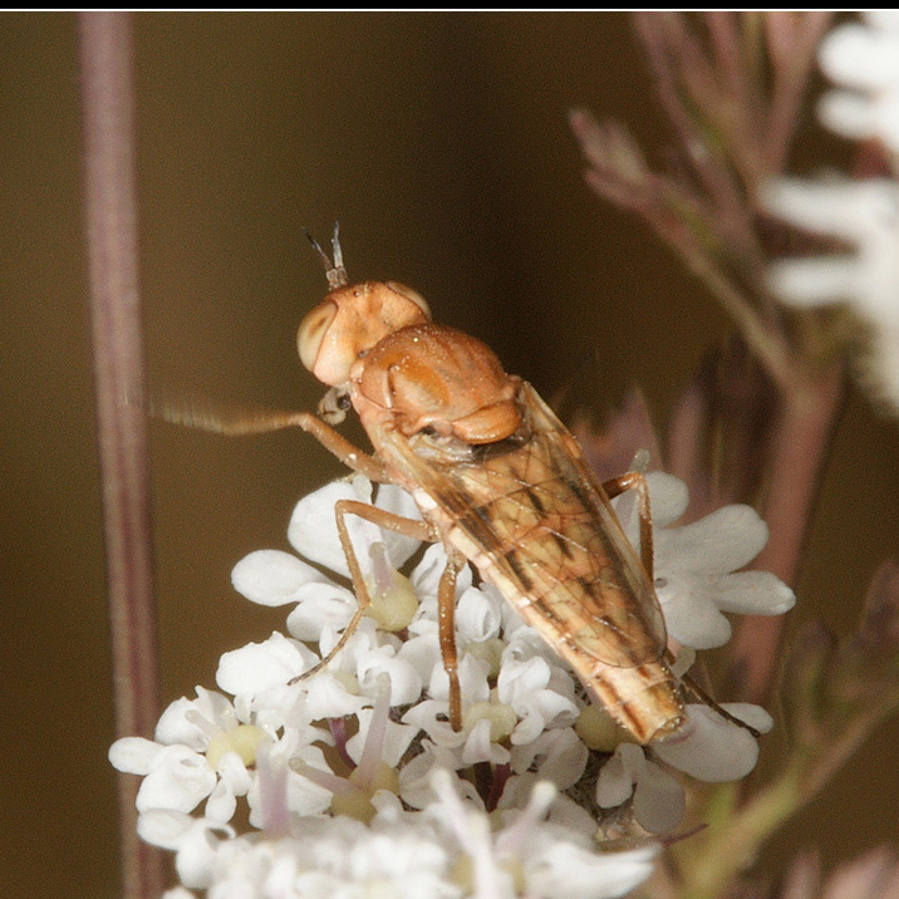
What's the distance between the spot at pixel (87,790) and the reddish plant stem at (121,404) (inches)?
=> 0.5 in
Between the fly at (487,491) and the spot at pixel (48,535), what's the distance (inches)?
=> 0.5 in
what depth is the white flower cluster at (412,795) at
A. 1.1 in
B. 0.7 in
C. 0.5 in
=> A
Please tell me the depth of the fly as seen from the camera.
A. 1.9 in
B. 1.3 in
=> B
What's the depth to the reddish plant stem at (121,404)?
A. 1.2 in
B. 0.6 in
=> A
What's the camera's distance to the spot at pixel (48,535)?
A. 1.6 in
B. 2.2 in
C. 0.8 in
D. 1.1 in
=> A
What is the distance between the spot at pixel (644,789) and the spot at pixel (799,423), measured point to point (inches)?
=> 0.3 in
